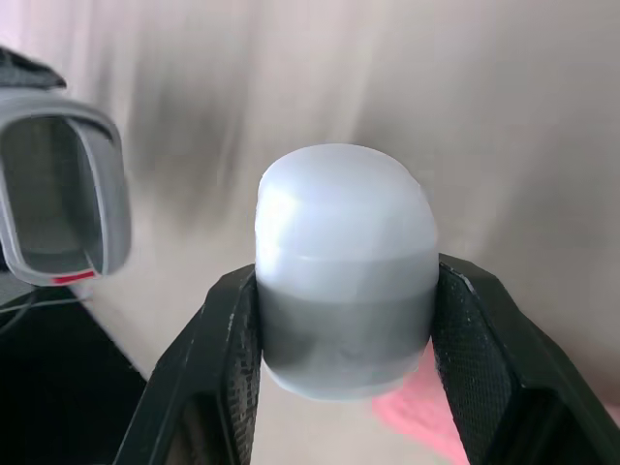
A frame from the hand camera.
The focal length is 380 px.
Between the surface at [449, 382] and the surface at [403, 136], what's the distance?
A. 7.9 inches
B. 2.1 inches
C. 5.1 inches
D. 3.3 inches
D. 3.3 inches
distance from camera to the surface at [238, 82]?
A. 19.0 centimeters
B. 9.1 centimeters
A. 19.0 centimeters
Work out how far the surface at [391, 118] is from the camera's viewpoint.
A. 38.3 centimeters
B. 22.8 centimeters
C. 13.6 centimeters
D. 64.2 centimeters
C. 13.6 centimeters
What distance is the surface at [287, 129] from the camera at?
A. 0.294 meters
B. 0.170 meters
B. 0.170 meters
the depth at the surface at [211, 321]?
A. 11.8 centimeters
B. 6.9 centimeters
B. 6.9 centimeters
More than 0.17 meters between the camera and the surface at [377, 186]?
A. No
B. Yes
A. No
